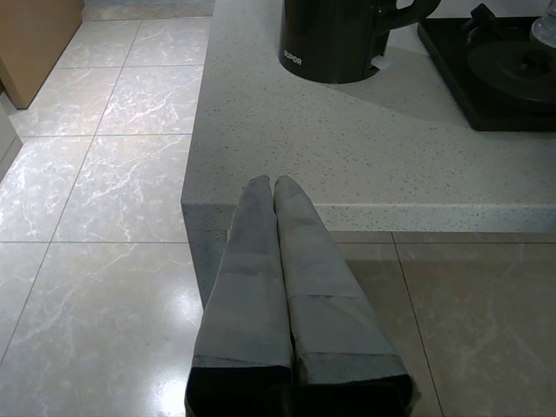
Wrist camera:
**Which one is more in the foreground, pixel (382, 180) or pixel (368, 35)?
a: pixel (382, 180)
b: pixel (368, 35)**
a

**Which one is more in the foreground, pixel (117, 354) or pixel (186, 67)?
a: pixel (186, 67)
b: pixel (117, 354)**
b

**distance camera pixel (81, 282)
a: 4 ft
b: 6 ft**
a

**how far between pixel (382, 180) and pixel (186, 67)
a: 2 ft
b: 7 ft
c: 3 ft
d: 5 ft**
b

**Give the 3D distance separating pixel (81, 282) and pixel (117, 354). Use feet. Roughly is fine.**
1 ft

**depth of pixel (45, 265)
a: 1 ft
b: 8 ft
c: 2 ft
d: 4 ft**
d

